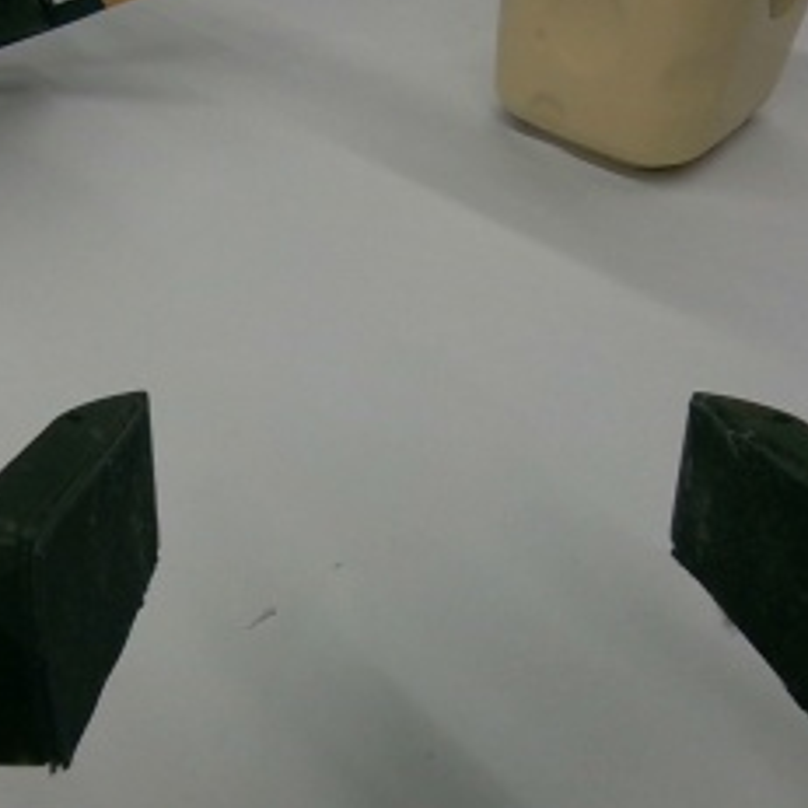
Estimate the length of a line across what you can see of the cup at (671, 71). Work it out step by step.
Real size ~ 9.5 cm
Edge pixels: (498, 71), (781, 71)
Size in the image = 781 - 498 = 283 px
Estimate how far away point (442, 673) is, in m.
0.14
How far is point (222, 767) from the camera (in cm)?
13.5
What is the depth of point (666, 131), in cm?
23.7
